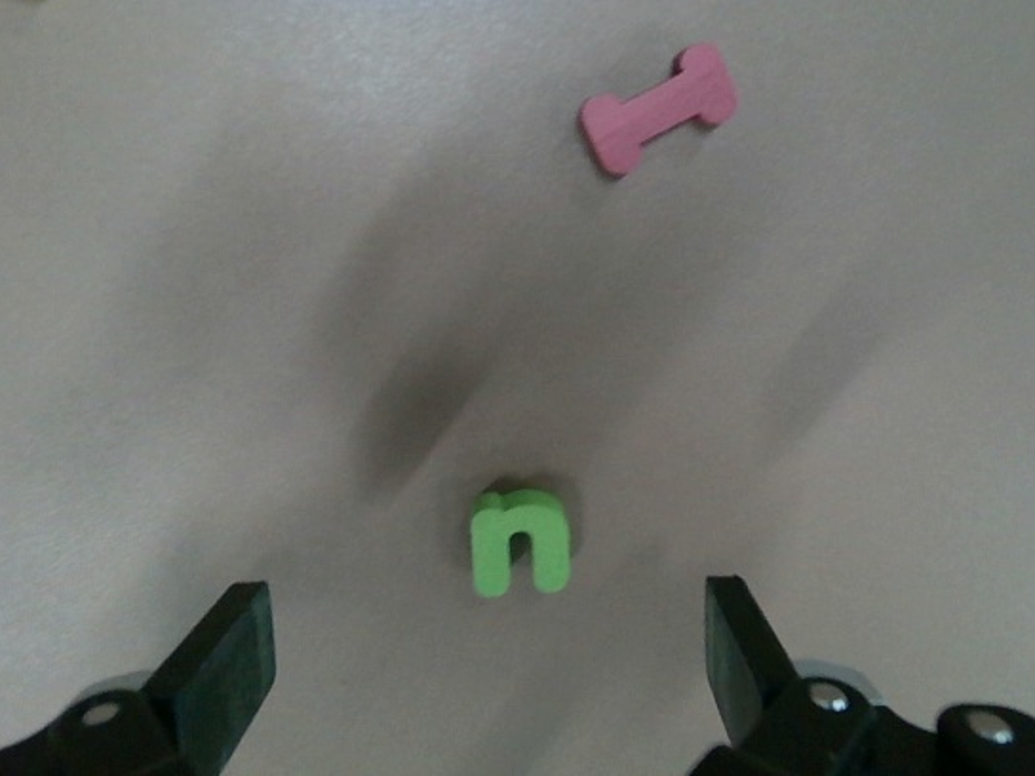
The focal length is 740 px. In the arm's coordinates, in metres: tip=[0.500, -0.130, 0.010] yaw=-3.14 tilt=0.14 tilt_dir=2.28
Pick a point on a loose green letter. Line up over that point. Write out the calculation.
Loose green letter: at (550, 531)
Spot straight below the gripper: (488, 563)
Gap right in the image ~ 0.015 m
Gap up in the image ~ 0.008 m
Image right, in the arm's axes = (cos(yaw), sin(yaw)) = (cos(-3.14), sin(-3.14)) = (-1.000, -0.002)
Image up, in the arm's axes = (-sin(yaw), cos(yaw)) = (0.002, -1.000)
Move = gap right * image right + gap up * image up = 0.015 * (-1.000, -0.002) + 0.008 * (0.002, -1.000) = (-0.015, -0.008) m
Goal = tip + move = (0.500, -0.130) + (-0.015, -0.008) = (0.485, -0.138) m
Distance to move = sqrt((-0.015)**2 + (-0.008)**2) = 0.017 m
Already lined up (within 0.02 m)? 0.017 < 0.02, so yes
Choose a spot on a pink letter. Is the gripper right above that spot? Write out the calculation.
Pink letter: at (659, 109)
Spot straight below the gripper: (488, 563)
Gap right in the image ~ 0.038 m
Gap up in the image ~ 0.104 m
Image right, in the arm's axes = (cos(yaw), sin(yaw)) = (cos(-3.14), sin(-3.14)) = (-1.000, -0.002)
Image up, in the arm's axes = (-sin(yaw), cos(yaw)) = (0.002, -1.000)
Move = gap right * image right + gap up * image up = 0.038 * (-1.000, -0.002) + 0.104 * (0.002, -1.000) = (-0.038, -0.104) m
Goal = tip + move = (0.500, -0.130) + (-0.038, -0.104) = (0.462, -0.234) m
Distance to move = sqrt((-0.038)**2 + (-0.104)**2) = 0.111 m
Lined up (within 0.02 m)? 0.111 >= 0.02, so no
